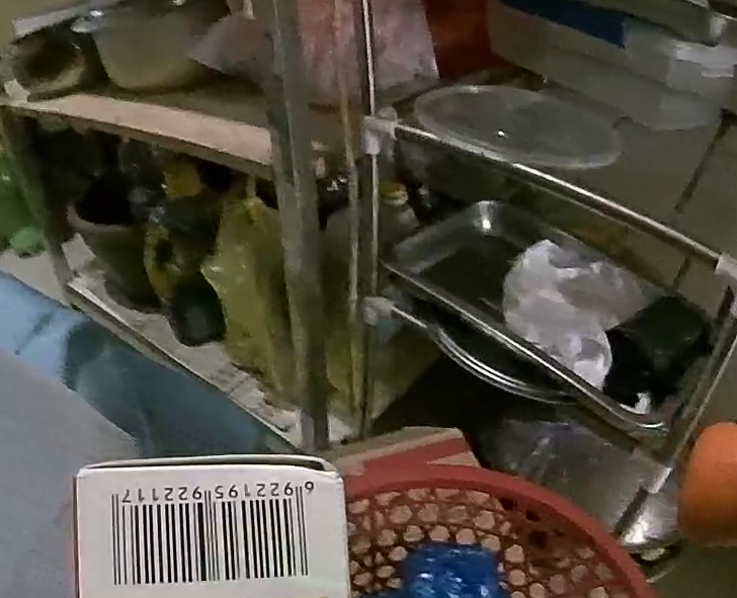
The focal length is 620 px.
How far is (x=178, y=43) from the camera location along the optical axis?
0.688 meters

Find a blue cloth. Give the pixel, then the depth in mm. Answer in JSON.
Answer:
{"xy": [53, 331], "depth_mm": 330}

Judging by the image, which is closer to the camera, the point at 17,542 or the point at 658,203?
the point at 17,542

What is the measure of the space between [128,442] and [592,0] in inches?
21.55

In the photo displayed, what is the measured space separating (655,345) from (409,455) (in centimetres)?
23.8

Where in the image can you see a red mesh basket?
[609, 574]

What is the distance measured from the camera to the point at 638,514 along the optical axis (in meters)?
0.507

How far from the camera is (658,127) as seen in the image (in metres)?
0.547

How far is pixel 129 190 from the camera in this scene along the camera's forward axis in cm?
103.3

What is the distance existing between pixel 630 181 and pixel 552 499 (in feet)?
0.911

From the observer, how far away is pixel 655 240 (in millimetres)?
399

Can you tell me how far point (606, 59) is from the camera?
1.795ft

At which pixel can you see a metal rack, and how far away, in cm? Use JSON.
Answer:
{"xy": [568, 188], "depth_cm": 42.8}

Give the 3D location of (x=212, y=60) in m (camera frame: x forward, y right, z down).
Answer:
(0.638, -0.153, -0.269)

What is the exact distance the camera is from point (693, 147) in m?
0.558

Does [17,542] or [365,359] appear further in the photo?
[365,359]

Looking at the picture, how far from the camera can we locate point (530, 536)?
13.19 inches

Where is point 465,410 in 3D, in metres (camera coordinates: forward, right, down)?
(0.803, 0.128, 0.140)

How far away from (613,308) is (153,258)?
0.599 metres

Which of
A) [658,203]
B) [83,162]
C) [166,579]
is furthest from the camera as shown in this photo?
[83,162]
